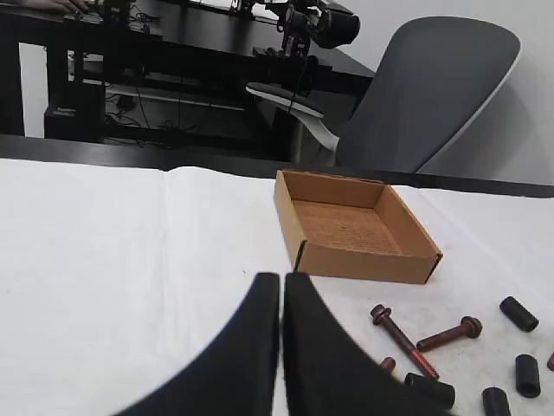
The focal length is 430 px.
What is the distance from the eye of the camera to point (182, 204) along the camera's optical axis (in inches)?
18.87

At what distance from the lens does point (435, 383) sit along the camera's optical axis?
0.32 metres

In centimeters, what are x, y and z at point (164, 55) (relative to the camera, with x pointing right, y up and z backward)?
(-32.0, 38.1, -121.8)

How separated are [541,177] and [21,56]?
4.284 ft

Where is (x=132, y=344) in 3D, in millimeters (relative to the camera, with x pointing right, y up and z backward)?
(-104, -111, -307)

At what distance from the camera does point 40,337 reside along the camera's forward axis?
29.5cm

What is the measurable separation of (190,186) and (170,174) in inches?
1.43

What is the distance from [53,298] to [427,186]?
1.843 feet

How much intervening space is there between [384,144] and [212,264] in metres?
0.77

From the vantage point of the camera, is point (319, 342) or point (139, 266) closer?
point (319, 342)

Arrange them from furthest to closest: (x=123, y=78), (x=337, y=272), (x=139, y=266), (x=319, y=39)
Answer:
(x=123, y=78), (x=319, y=39), (x=337, y=272), (x=139, y=266)

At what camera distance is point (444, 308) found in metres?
0.42

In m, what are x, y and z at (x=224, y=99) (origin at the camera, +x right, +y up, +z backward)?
(-0.355, 0.602, -2.852)

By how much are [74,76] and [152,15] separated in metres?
0.47

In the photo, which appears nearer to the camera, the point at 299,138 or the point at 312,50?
the point at 312,50

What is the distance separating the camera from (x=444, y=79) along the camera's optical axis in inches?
37.56

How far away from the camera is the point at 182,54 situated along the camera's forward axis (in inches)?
48.41

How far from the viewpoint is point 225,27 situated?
5.388ft

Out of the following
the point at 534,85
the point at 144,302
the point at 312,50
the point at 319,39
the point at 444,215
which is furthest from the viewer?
the point at 312,50

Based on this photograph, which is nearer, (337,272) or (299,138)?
(337,272)

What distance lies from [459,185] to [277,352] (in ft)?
2.33

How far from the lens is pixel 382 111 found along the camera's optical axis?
3.709ft

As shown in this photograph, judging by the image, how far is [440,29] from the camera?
1058 millimetres
